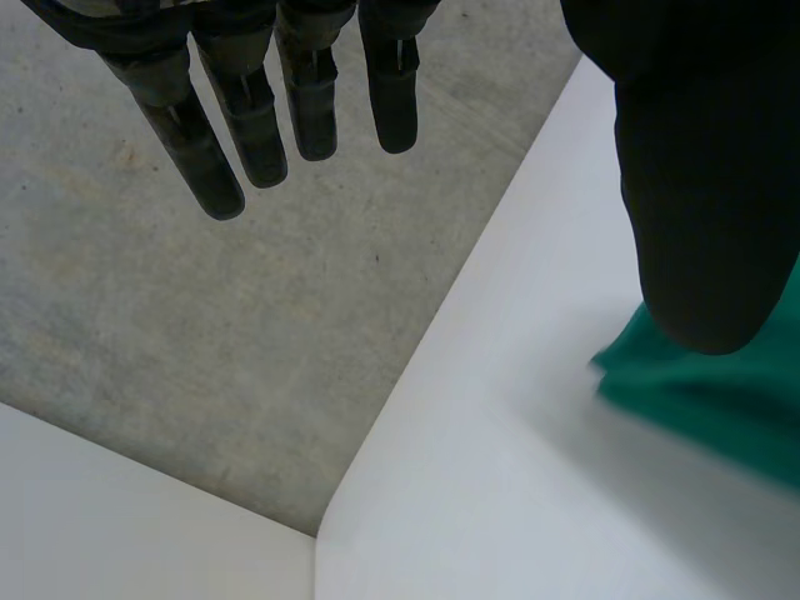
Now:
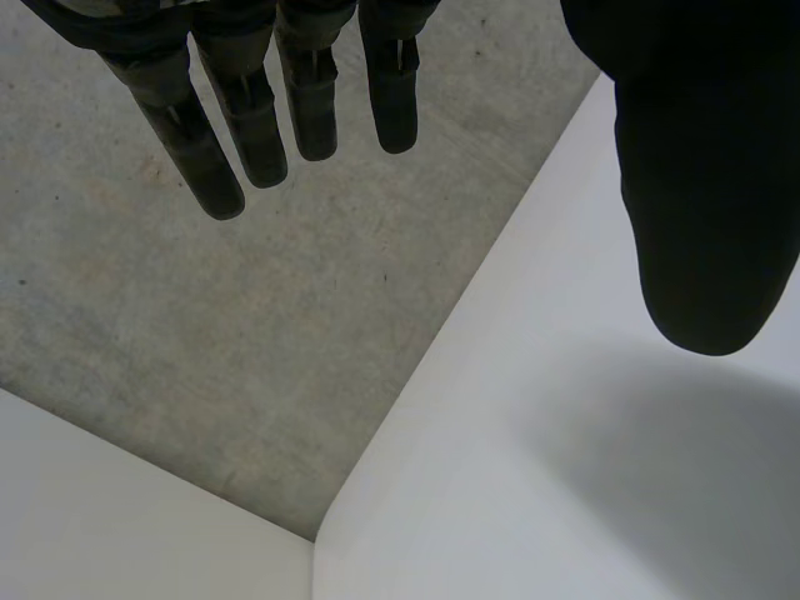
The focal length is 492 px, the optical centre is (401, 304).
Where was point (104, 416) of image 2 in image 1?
[89, 417]
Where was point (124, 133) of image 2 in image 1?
[92, 115]
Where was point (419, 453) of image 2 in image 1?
[419, 440]
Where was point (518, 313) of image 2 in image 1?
[518, 287]
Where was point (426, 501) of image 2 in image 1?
[428, 491]
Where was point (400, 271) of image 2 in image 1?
[393, 251]
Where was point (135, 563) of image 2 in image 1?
[123, 569]
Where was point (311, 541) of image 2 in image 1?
[313, 537]
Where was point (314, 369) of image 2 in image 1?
[307, 358]
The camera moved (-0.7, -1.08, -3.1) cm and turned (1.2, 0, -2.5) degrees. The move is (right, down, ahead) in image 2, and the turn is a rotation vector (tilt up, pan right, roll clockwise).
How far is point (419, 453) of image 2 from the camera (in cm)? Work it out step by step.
Match in image 1: (419, 440)
Lens distortion: small
Corrected for the turn = (419, 440) rotated by (-1.2, 0, 2.5) degrees = (413, 452)
Parallax in x = 413 - 419 = -6 px, too small to triangulate
Estimated depth ≈ 48.6 cm
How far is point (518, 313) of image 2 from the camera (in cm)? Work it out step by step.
Match in image 1: (518, 287)
Lens distortion: small
Corrected for the turn = (518, 287) rotated by (-1.2, 0, 2.5) degrees = (518, 302)
Parallax in y = 302 - 313 = -11 px
Pixels from centre = 302 - 304 = -2 px
Depth = (focal length · move down - pixels from centre · move ahead) / parallax = (492 · (-1.08) - (-2) · (-3.1)) / (-11) = (-531.36 - 6.2) / (-11) = -537.56 / (-11) = 48.9 cm
